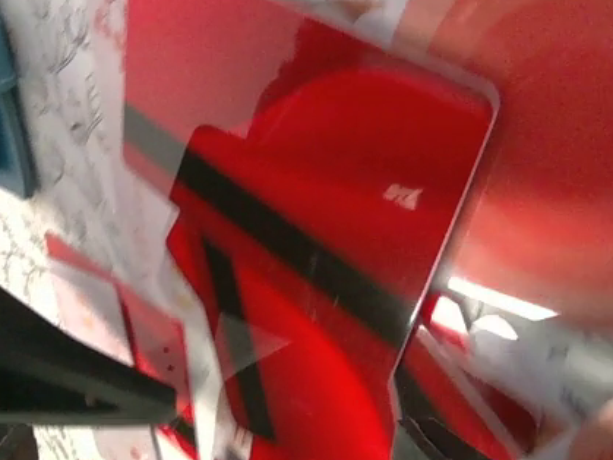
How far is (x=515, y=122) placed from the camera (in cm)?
8.5

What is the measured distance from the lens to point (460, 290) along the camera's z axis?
0.100 meters

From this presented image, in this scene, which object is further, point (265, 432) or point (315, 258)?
point (265, 432)

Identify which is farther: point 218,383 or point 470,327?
point 218,383

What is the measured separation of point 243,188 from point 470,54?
5.6 centimetres

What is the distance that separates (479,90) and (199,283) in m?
0.087

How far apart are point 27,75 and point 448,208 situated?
148mm

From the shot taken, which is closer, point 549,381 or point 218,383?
point 549,381

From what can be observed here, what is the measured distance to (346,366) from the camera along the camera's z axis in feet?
0.402

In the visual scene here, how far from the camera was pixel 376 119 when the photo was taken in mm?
100

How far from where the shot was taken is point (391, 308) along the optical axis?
0.110 metres

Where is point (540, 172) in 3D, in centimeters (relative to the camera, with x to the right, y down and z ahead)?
(2.9, -0.7, 8.5)

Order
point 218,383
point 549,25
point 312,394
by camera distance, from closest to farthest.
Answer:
point 549,25 → point 312,394 → point 218,383

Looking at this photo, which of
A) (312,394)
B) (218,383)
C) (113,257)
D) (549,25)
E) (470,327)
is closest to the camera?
(549,25)

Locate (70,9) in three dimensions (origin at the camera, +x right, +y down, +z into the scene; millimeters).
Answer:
(-61, -57, 154)

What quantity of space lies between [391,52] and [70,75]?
0.349 feet

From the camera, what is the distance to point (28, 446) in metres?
0.086

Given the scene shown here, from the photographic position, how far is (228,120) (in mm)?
125

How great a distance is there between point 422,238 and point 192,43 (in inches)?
2.40

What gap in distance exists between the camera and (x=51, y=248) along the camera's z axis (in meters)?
0.220

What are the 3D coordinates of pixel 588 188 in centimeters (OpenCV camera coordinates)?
(3.4, -0.5, 8.2)

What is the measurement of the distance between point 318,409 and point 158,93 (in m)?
0.077

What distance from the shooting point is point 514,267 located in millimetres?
93
